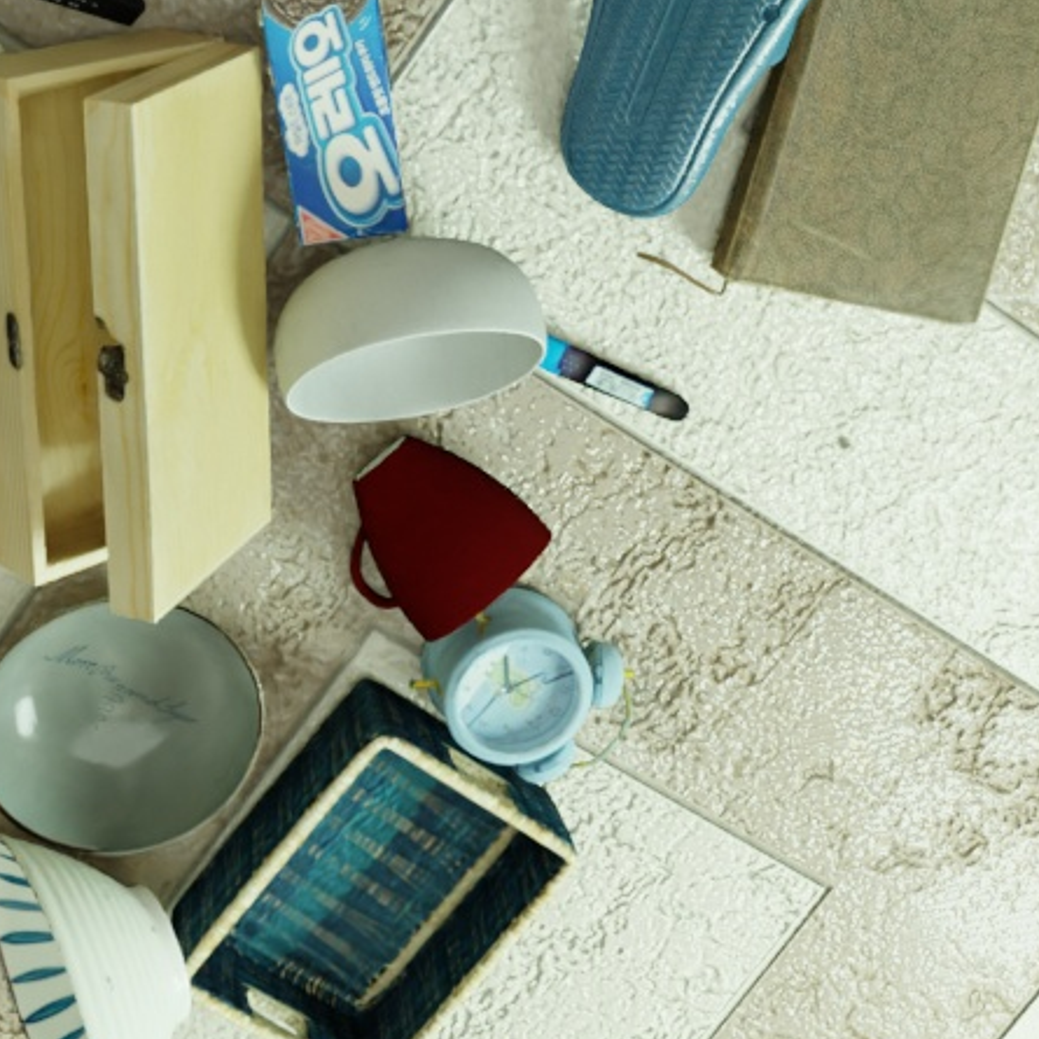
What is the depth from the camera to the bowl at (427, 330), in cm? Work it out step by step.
Edge pixels: (272, 357), (540, 304)
Physical span across the line of sight ≈ 13.4 cm
Span in pixels = √((540 − 272)² + (357 − 304)²) = 273 px
Focal length ≈ 2140 px
Depth = focal length × physical span ÷ span in pixels = 2140 × 13.4 ÷ 273 = 105.0 cm
